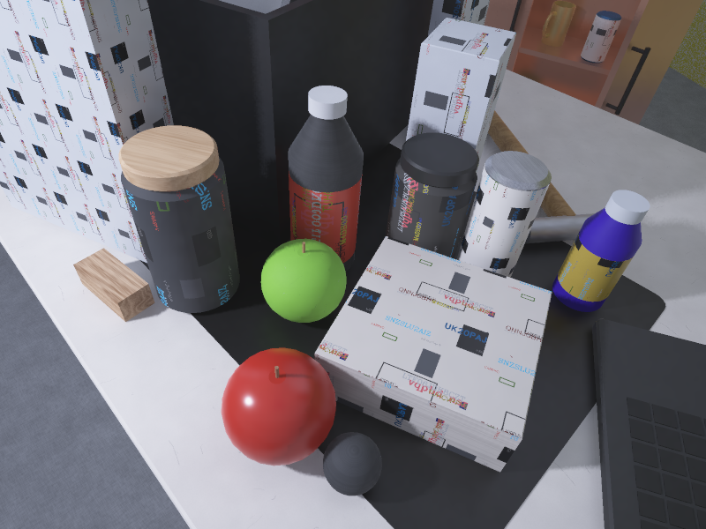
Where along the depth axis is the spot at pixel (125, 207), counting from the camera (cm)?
It's about 43.2 cm away.
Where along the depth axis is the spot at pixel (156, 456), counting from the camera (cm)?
It's about 34.9 cm away.
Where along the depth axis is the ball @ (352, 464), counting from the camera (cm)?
It's about 31.4 cm away.
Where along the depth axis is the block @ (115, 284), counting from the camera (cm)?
It's about 42.5 cm away.
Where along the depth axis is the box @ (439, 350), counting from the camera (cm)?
It's about 36.2 cm away.
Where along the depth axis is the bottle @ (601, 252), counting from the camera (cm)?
It's about 42.2 cm away.
